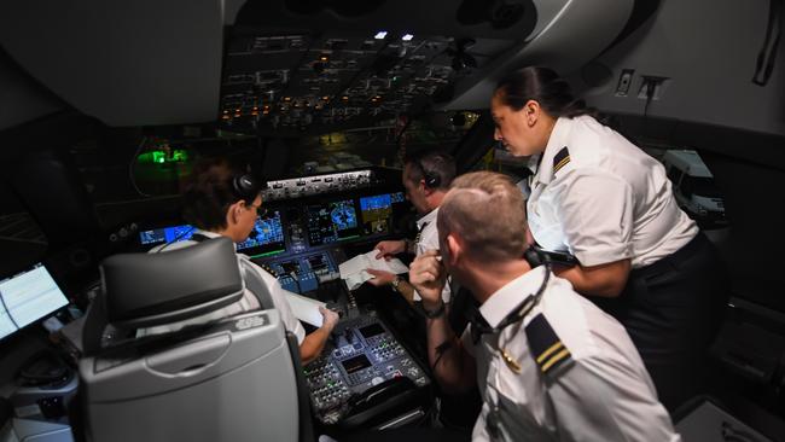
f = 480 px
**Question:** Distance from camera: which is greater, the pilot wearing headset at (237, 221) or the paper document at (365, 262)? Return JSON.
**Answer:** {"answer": "paper document"}

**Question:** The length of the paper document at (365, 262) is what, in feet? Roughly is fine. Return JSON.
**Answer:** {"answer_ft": 1}

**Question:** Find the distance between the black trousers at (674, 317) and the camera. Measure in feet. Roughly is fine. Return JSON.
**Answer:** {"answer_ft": 5}

